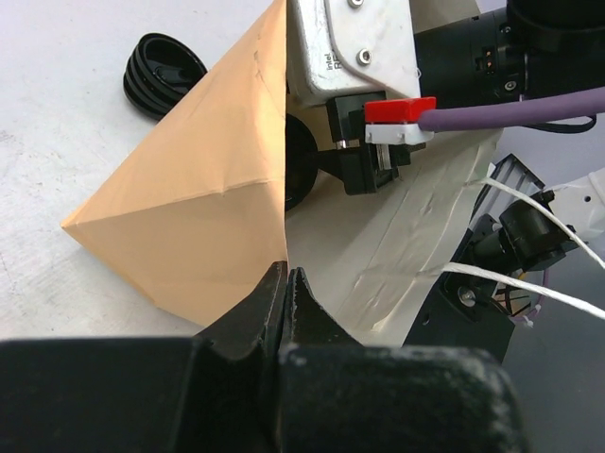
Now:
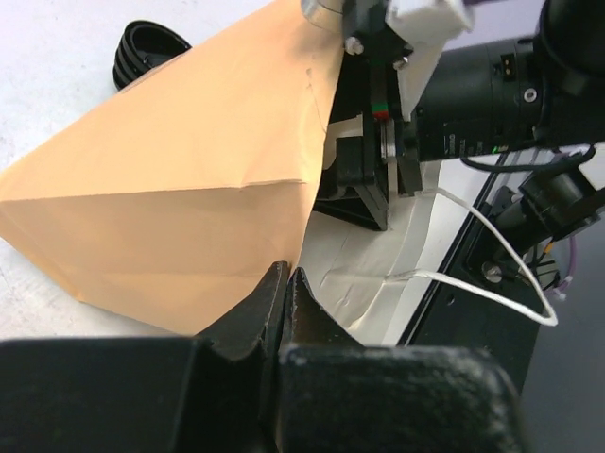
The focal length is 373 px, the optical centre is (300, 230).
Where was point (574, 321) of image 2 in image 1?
[539, 346]
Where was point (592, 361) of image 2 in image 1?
[551, 386]
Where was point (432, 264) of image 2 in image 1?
hidden
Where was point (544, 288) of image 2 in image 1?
[514, 314]
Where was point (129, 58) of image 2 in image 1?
[140, 70]
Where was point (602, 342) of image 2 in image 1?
[563, 368]
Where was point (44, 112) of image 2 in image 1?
[54, 113]
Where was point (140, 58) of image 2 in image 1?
[150, 70]
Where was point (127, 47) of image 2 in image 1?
[139, 59]
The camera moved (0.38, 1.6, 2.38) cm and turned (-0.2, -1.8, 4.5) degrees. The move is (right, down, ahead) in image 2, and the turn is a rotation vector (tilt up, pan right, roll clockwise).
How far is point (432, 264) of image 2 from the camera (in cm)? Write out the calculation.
In image 1: hidden, so can't triangulate
Estimated depth ≈ 46.5 cm
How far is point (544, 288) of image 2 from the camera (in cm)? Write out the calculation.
In image 1: (514, 314)
Lens distortion: small
With the camera's turn undone = (514, 314) rotated by (0.2, 1.8, -4.5) degrees = (536, 296)
Parallax in x = 536 − 544 = -8 px, too small to triangulate
Estimated depth ≈ 50.8 cm
